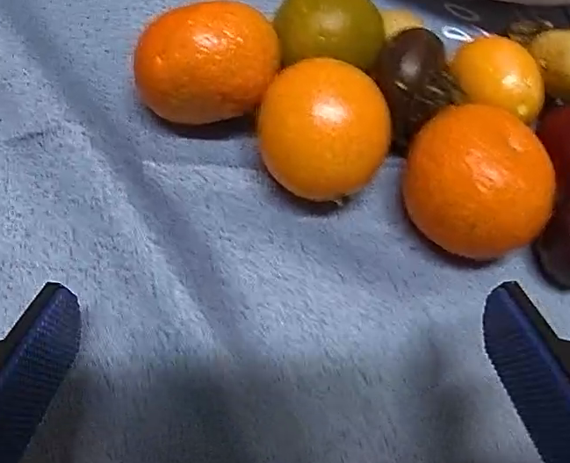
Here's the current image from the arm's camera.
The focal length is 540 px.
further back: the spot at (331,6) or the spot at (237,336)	spot at (331,6)
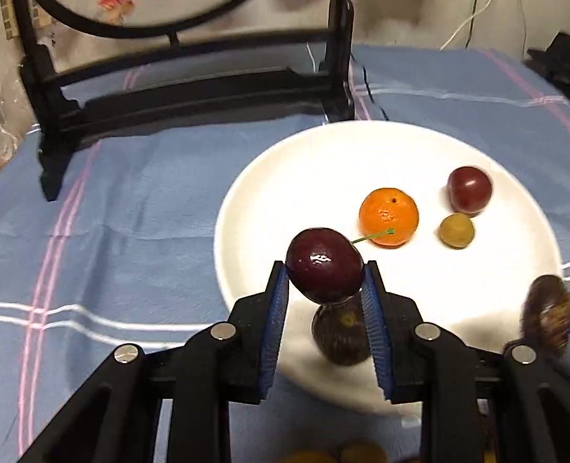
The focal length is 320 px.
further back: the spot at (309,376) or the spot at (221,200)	spot at (221,200)
